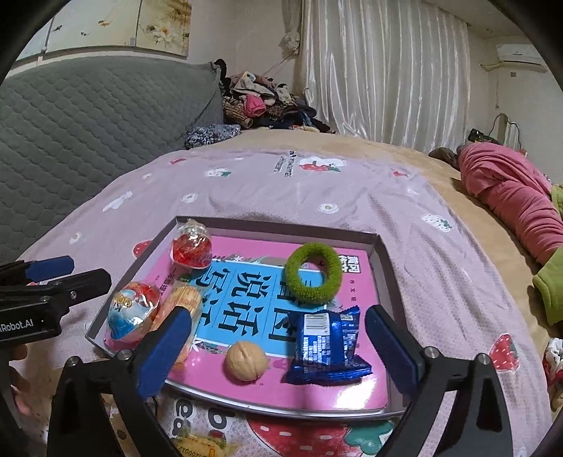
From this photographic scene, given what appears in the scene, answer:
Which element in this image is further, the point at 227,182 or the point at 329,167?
the point at 329,167

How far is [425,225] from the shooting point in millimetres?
343

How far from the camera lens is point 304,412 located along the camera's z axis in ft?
0.44

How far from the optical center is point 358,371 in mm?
144

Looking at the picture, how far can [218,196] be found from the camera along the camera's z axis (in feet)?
1.32

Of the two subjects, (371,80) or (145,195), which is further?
(371,80)

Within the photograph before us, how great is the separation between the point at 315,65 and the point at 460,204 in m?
2.18

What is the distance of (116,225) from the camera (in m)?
0.34

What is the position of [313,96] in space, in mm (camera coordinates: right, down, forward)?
(358, -1592, 1884)

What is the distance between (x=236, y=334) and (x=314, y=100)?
2.40m

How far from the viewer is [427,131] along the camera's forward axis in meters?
1.88

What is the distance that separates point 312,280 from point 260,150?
599 millimetres

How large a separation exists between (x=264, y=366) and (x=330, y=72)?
2485 millimetres

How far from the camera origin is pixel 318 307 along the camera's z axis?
0.22 metres

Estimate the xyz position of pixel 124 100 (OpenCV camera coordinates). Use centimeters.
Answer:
(-62.2, -58.1, 54.1)

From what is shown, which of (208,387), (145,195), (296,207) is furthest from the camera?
(145,195)

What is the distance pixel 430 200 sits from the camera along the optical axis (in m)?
0.44

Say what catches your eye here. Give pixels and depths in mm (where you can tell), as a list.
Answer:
- green hair ring [313,276]
- red wrapped sweet [191,248]: 232 mm
- orange snack pack [184,302]
- shallow grey box [384,277]: 235 mm
- wrapped toy egg [132,313]: 154 mm
- blue snack packet [325,346]: 158 mm
